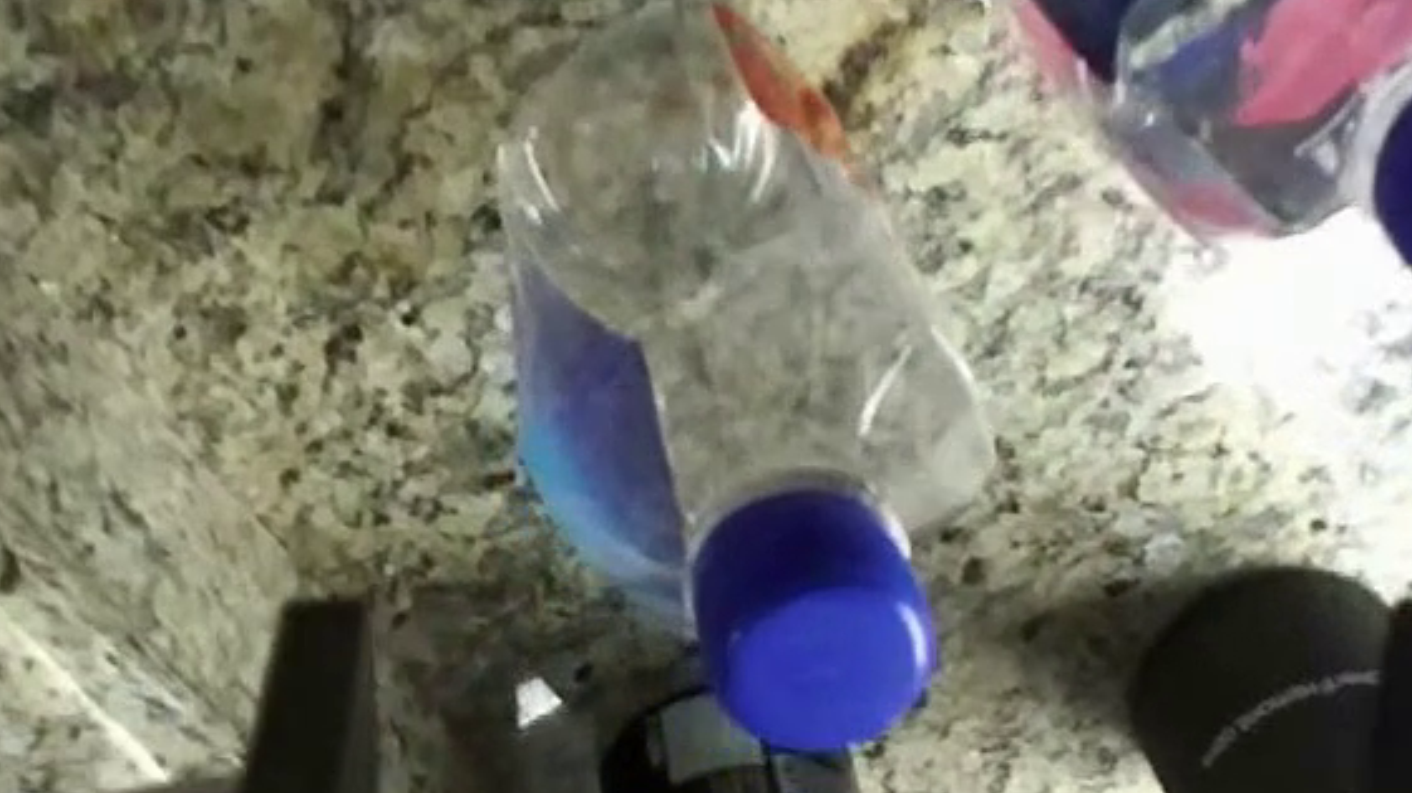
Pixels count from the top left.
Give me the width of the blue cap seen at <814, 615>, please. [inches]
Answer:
1.1
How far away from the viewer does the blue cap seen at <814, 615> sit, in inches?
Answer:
9.2
